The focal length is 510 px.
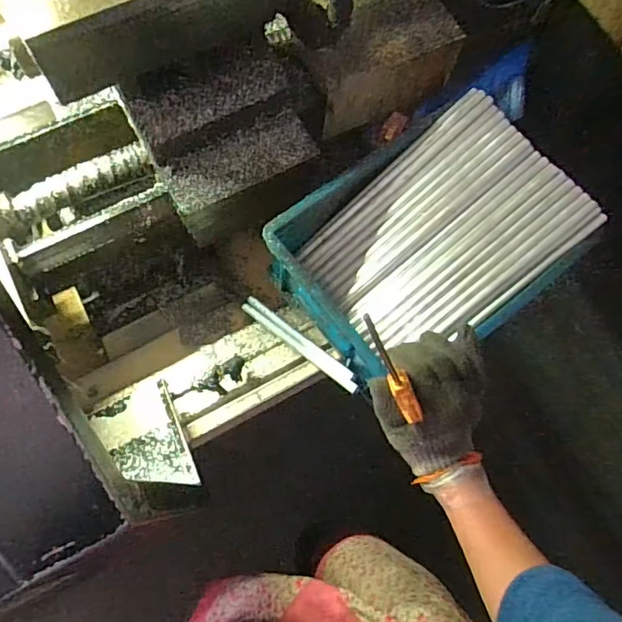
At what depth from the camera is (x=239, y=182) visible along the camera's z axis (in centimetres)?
63.2

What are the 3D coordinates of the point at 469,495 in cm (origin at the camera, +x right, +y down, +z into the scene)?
(15.8, 18.4, 51.9)

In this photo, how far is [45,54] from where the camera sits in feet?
1.60

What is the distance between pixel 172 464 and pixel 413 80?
0.66 m

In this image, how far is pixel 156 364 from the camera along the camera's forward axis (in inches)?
31.83

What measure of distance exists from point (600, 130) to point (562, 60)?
7.41 inches

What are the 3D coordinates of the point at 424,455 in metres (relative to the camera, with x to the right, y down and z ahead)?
(0.117, 0.150, 0.537)

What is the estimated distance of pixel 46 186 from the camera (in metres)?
0.69

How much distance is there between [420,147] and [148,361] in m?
0.52

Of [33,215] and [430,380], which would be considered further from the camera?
[33,215]

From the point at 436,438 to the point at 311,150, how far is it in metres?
0.38

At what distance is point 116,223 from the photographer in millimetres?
641

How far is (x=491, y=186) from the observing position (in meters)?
0.65

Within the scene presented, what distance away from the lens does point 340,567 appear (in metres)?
0.70

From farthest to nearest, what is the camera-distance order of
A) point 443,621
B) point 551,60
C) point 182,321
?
point 551,60 → point 182,321 → point 443,621

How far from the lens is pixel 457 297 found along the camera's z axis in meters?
0.64

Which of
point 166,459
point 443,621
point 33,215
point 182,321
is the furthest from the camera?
point 182,321

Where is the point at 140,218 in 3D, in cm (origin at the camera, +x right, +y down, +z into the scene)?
(-21.7, -11.8, 64.5)

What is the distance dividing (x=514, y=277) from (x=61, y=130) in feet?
2.10

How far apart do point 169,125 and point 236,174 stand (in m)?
0.10

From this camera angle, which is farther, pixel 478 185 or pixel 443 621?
pixel 478 185

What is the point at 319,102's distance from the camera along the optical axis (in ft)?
2.47
